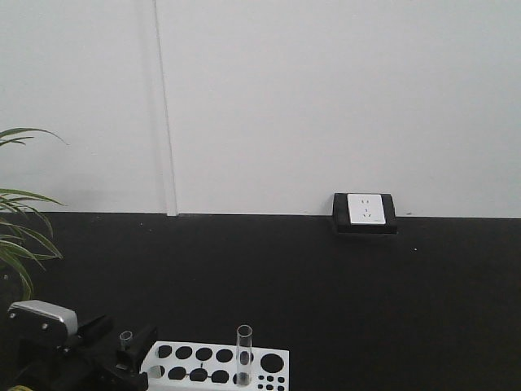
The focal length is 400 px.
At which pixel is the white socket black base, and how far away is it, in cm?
(371, 213), 99.6 cm
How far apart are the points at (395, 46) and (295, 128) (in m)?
0.287
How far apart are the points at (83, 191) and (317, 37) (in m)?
0.725
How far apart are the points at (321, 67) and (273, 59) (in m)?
0.114
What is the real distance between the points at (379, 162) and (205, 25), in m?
0.530
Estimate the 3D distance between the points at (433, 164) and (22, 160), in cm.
106.4
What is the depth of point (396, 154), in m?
1.007
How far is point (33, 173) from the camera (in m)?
1.060
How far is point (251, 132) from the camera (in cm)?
99.6
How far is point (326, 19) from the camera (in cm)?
88.2
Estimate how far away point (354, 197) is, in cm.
102.4
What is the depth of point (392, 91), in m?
0.946
